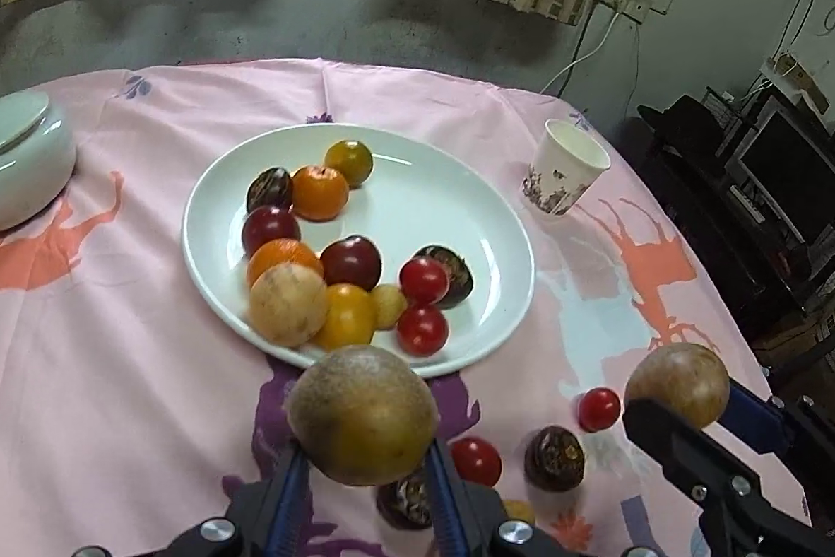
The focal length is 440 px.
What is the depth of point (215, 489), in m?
0.211
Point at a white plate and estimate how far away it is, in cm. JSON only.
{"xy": [421, 197], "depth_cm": 36.4}
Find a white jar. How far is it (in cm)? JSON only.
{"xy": [29, 168], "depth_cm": 24.7}
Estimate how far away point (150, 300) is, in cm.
26.0
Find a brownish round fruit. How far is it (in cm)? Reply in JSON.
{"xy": [362, 414], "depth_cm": 10.7}
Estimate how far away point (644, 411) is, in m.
0.118
